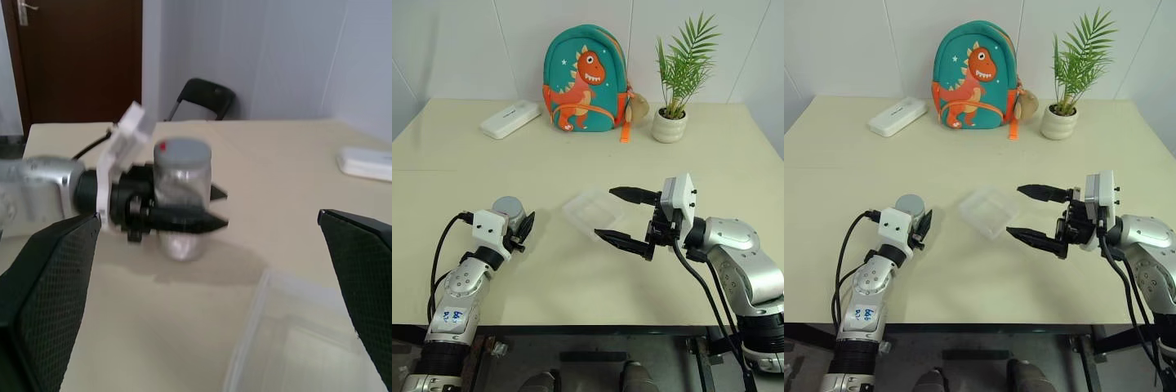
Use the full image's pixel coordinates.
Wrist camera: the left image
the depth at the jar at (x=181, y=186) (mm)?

280

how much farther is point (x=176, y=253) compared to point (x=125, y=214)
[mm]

47

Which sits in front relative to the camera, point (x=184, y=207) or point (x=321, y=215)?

point (x=321, y=215)

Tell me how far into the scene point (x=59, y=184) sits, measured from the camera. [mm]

271

